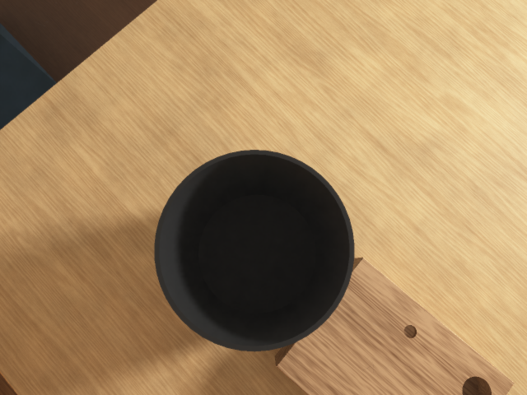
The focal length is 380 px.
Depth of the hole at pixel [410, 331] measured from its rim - 0.4 centimeters
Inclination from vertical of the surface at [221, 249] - 90°
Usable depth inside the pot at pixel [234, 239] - 9.8 centimeters
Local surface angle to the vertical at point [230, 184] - 5°
